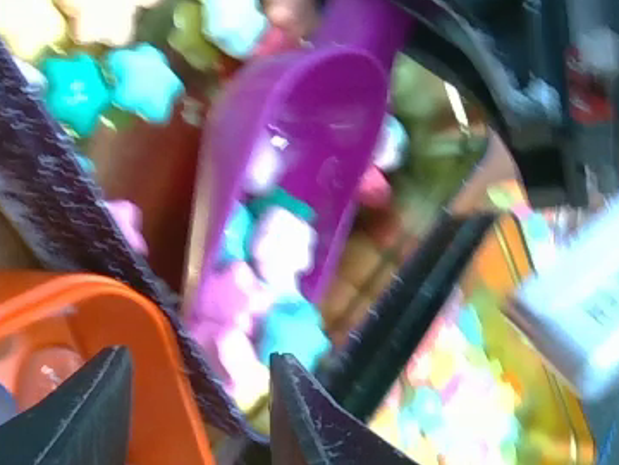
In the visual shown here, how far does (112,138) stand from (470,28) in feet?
0.343

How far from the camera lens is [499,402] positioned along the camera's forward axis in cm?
37.0

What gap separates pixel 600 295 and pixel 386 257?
0.490 ft

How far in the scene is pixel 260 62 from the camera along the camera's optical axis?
0.679 feet

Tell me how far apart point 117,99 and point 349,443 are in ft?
0.460

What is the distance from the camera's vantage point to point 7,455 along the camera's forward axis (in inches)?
3.19

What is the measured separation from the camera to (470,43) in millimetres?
181

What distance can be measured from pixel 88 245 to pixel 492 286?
23.4cm

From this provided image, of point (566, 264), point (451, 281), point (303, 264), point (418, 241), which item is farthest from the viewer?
point (418, 241)

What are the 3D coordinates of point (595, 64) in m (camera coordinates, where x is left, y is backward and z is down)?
(-0.064, -0.158, -0.037)

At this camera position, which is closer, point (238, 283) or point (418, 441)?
point (238, 283)

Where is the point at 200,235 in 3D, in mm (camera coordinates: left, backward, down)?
(31, -189, 1)

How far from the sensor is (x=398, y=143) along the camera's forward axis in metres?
0.299

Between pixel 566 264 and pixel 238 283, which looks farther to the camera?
pixel 238 283

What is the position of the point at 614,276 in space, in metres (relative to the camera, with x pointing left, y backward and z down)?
(-0.064, -0.149, 0.009)

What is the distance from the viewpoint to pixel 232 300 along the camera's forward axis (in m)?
0.203

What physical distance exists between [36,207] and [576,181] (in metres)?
0.147

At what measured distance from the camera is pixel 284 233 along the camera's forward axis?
8.66 inches

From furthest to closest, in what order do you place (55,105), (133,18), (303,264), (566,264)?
(303,264) > (133,18) > (55,105) > (566,264)

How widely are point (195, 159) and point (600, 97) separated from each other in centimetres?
11.8

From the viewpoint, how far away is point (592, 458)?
14.77 inches

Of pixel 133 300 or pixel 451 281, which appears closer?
pixel 133 300

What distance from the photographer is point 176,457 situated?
0.179m
